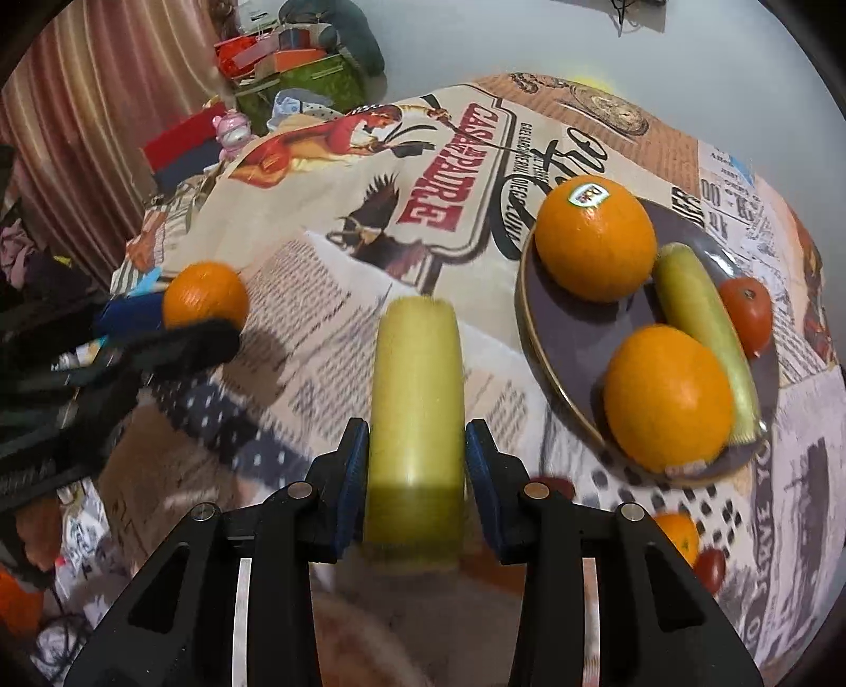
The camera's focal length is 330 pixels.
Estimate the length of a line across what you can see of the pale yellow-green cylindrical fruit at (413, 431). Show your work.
Physical size ≈ 3.2 cm
Edge pixels: (370, 429), (464, 435)
Size in the image = √((464 - 370)² + (435 - 429)²) = 94 px
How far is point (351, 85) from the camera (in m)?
1.09
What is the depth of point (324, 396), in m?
0.14
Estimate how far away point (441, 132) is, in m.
0.27
